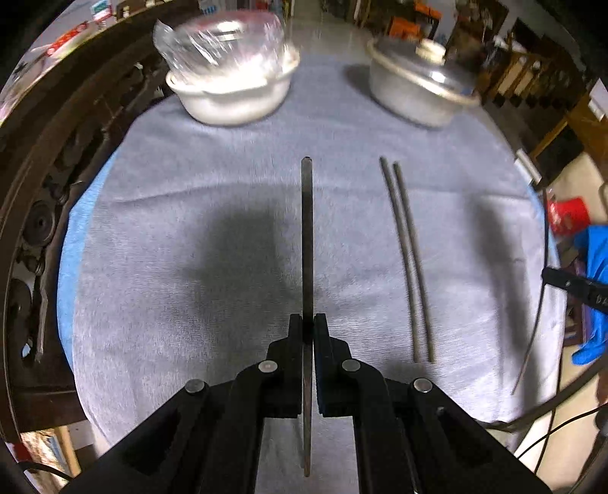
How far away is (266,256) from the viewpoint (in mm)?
215

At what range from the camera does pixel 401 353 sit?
195mm

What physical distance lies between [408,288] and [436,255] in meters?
0.06

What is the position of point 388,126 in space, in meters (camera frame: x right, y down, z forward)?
(0.130, -0.208, 0.300)

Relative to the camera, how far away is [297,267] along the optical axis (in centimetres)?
21.4

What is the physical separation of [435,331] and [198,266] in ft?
0.80

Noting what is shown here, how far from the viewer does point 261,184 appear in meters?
0.24

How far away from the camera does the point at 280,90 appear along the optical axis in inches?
10.02

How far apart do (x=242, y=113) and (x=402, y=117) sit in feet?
0.82

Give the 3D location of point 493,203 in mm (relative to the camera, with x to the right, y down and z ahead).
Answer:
(309, -94, 277)

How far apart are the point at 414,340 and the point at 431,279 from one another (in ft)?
0.22

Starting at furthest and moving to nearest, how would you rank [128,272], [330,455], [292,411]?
1. [128,272]
2. [330,455]
3. [292,411]

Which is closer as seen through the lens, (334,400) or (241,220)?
(334,400)

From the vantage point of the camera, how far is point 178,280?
0.20 metres

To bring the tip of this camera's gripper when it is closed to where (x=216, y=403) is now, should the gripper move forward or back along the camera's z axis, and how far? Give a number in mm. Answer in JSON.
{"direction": "back", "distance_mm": 65}

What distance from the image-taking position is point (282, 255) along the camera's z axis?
0.712 ft

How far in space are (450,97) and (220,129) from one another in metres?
0.33

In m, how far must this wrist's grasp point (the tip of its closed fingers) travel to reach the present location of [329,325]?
0.08

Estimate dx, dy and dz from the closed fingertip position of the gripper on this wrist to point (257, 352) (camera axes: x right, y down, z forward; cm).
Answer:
(-3.9, 4.3, 5.6)

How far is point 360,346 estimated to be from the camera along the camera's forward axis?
0.642ft

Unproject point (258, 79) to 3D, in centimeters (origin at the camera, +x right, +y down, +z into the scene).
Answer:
(-4.9, -20.0, 19.6)

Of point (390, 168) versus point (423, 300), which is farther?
point (390, 168)

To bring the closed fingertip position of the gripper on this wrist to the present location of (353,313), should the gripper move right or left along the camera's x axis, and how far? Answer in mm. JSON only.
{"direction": "right", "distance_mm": 46}

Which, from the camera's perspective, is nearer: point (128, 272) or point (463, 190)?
point (128, 272)

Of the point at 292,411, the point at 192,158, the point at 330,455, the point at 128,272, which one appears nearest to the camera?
the point at 292,411

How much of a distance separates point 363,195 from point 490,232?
0.672 ft

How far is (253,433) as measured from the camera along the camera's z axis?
0.162ft
